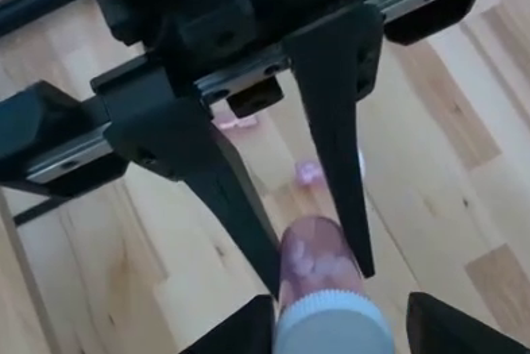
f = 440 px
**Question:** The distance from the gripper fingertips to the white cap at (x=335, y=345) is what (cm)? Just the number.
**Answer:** 2.2

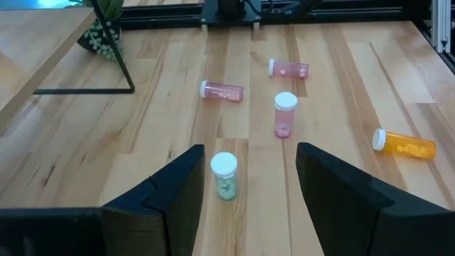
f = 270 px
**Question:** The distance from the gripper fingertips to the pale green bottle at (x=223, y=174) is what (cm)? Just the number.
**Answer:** 15.9

